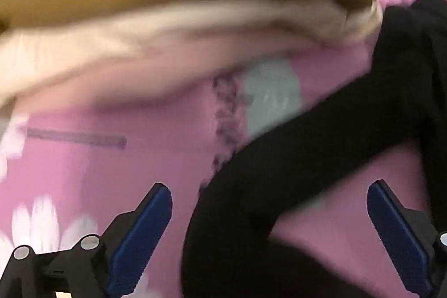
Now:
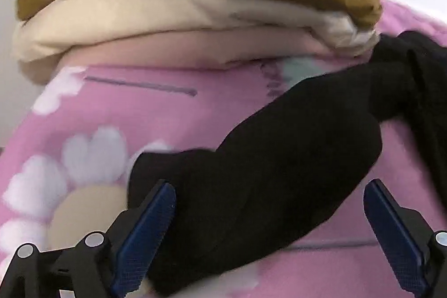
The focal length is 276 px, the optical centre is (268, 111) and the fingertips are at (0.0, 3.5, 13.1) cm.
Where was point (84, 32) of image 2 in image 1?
[16, 84]
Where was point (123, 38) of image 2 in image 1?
[54, 82]
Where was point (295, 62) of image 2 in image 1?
[261, 72]
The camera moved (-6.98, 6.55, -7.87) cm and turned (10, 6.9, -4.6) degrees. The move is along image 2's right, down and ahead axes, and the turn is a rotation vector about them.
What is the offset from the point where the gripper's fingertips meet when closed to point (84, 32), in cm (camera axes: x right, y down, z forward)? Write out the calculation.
In image 1: (16, 84)
Lens distortion: too large to triangulate
Depth by eye ≈ 23.4 cm
Right of the camera ≈ -19.3 cm
Down from the camera ≈ -8.3 cm
From the fingertips = (right, down, depth) - fingertips = (-19.3, -8.3, 23.4) - (0.0, 3.5, 13.1) = (-19.3, -11.8, 10.3) cm
Between the fingers? no
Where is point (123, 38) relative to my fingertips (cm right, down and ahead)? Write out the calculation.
In image 1: (54, 82)
Lens distortion: too large to triangulate
Depth by eye ≈ 25.4 cm
Right of the camera ≈ -15.2 cm
Down from the camera ≈ -7.7 cm
From the fingertips = (right, down, depth) - fingertips = (-15.2, -7.7, 25.4) - (0.0, 3.5, 13.1) = (-15.2, -11.2, 12.3) cm
Between the fingers? no
